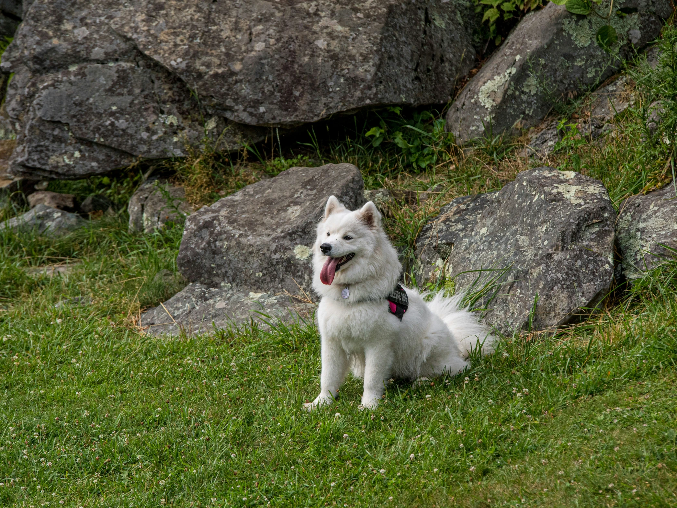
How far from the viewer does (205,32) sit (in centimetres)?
1338

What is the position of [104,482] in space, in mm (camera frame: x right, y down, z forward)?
(-1328, 1298, 6785)

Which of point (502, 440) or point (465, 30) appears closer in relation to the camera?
point (502, 440)

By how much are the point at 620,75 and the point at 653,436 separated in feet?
24.1

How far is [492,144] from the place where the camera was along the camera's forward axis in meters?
12.9

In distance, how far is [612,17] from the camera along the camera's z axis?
42.0 feet

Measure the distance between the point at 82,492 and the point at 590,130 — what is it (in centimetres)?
741

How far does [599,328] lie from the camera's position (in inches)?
334

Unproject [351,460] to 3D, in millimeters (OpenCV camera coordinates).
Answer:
(75, 1174, 6793)

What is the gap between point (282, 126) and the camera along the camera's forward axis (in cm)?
1348

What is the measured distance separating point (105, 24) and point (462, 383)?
7553 millimetres

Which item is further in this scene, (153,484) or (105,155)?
(105,155)

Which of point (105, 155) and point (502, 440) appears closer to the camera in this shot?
point (502, 440)

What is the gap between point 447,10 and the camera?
567 inches

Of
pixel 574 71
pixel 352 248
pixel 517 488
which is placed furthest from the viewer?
pixel 574 71

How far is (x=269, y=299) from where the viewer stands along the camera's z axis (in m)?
11.2

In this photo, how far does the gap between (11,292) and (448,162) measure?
4.88 meters

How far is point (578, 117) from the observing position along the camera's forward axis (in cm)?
1271

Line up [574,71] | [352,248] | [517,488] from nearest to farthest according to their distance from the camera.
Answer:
[517,488], [352,248], [574,71]

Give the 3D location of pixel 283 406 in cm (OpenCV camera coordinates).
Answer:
(-37, 102, 804)

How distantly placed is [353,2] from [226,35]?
1503 mm

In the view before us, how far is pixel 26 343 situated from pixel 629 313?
203 inches

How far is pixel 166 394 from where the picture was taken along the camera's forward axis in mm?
8624
